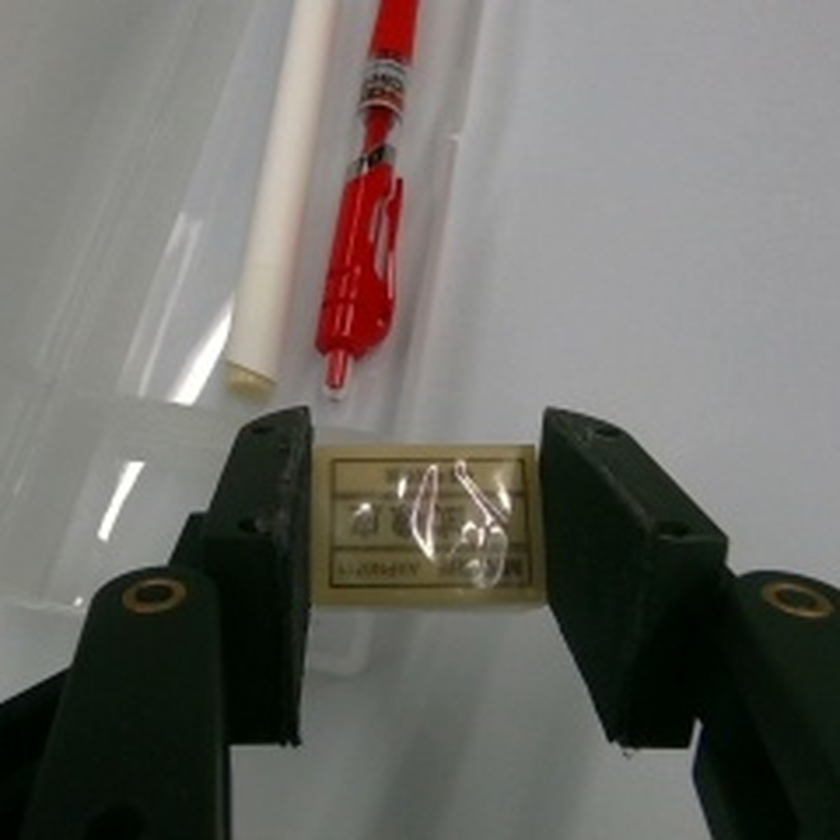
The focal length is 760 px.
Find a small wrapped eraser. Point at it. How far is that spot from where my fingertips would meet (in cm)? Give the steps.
Where the fingertips would meet: at (425, 470), depth: about 11.4 cm
Small wrapped eraser: at (425, 523), depth: about 9.8 cm
Forward = object depth - fingertip depth = 9.8 - 11.4 = -1.6 cm
Right of the fingertips: about -0.1 cm
Down from the fingertips: about 0.6 cm
Total distance = sqrt(forward^2 + right^2 + down^2) = sqrt((-1.6)^2 + (-0.1)^2 + 0.6^2) = 1.7 cm
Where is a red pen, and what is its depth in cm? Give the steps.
Location: (365, 194)
Edge pixels: (344, 193), (400, 200)
Apparent size = sqrt((400 - 344)^2 + (200 - 193)^2) = 56 px
True size: about 1.3 cm
Distance from the camera = focal length * true size / apparent size = 760 * 1.3 / 56 = 17.6 cm
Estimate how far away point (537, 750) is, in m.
0.139
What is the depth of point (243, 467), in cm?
8.8
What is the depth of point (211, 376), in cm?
17.6
